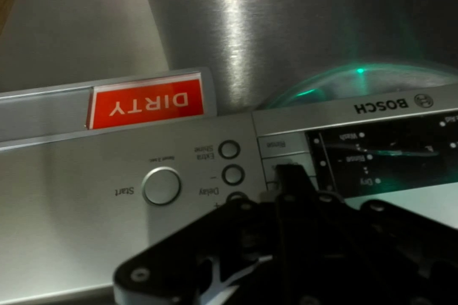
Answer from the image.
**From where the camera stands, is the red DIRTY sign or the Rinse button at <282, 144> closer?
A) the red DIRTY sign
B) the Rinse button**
B

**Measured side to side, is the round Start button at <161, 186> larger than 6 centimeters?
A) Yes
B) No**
B

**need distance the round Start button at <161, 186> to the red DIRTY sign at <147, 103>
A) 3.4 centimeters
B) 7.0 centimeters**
B

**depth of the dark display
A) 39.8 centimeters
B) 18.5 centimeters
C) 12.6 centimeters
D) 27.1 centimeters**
B

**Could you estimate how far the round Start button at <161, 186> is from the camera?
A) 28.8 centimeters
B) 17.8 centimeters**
B

